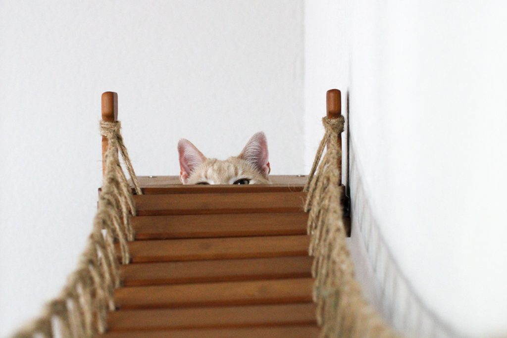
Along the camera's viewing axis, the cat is 1.3 m out.
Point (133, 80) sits 1.6 m from the camera.
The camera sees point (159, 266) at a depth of 0.9 m.
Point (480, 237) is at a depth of 0.8 m.
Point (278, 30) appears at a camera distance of 1.7 m.
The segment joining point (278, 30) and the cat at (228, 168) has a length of 0.5 m.
